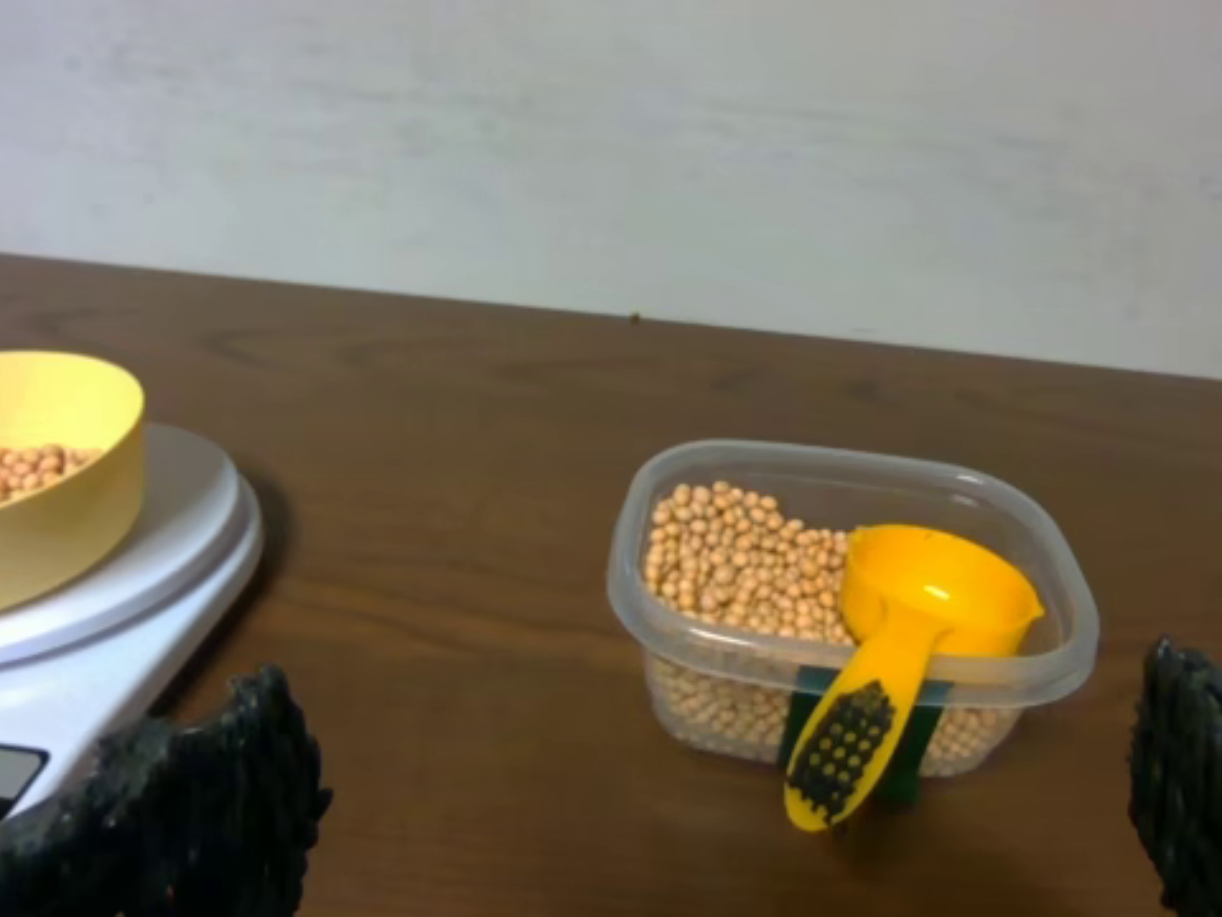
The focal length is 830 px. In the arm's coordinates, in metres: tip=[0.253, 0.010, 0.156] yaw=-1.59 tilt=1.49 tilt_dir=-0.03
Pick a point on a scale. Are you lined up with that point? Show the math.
Scale: at (29, 678)
Going straight down, the gripper lands: below the image
Gap right in the image ≈ -0.207 m
Gap up in the image ≈ 0.128 m
Image right, in the arm's axes = (cos(yaw), sin(yaw)) = (cos(-1.59), sin(-1.59)) = (-0.019, -1.000)
Image up, in the arm's axes = (-sin(yaw), cos(yaw)) = (1.000, -0.019)
Move = gap right × image right + gap up × image up = -0.207 × (-0.019, -1.000) + 0.128 × (1.000, -0.019) = (0.132, 0.205) m
Goal = tip + move = (0.253, 0.010) + (0.132, 0.205) = (0.385, 0.215) m
Length of the move = √(0.132² + 0.205²) = 0.244 m
Lined up (within 0.02 m)? 0.244 ≥ 0.02, so no
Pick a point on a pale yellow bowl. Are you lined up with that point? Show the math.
Pale yellow bowl: at (24, 398)
Going straight down, the gripper lands: below the image
Gap right in the image ≈ -0.259 m
Gap up in the image ≈ 0.222 m
Image right, in the arm's axes = (cos(yaw), sin(yaw)) = (cos(-1.59), sin(-1.59)) = (-0.019, -1.000)
Image up, in the arm's axes = (-sin(yaw), cos(yaw)) = (1.000, -0.019)
Move = gap right × image right + gap up × image up = -0.259 × (-0.019, -1.000) + 0.222 × (1.000, -0.019) = (0.227, 0.255) m
Goal = tip + move = (0.253, 0.010) + (0.227, 0.255) = (0.480, 0.265) m
Length of the move = √(0.227² + 0.255²) = 0.341 m
Lined up (within 0.02 m)? 0.341 ≥ 0.02, so no
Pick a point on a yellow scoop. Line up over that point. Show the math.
Yellow scoop: at (933, 594)
Going straight down, the gripper lands: below the image
Gap right in the image ≈ 0.087 m
Gap up in the image ≈ 0.158 m
Image right, in the arm's axes = (cos(yaw), sin(yaw)) = (cos(-1.59), sin(-1.59)) = (-0.019, -1.000)
Image up, in the arm's axes = (-sin(yaw), cos(yaw)) = (1.000, -0.019)
Move = gap right × image right + gap up × image up = 0.087 × (-0.019, -1.000) + 0.158 × (1.000, -0.019) = (0.156, -0.090) m
Goal = tip + move = (0.253, 0.010) + (0.156, -0.090) = (0.409, -0.080) m
Length of the move = √(0.156² + (-0.090)²) = 0.180 m
Lined up before moving (within 0.02 m)? 0.180 ≥ 0.02, so no
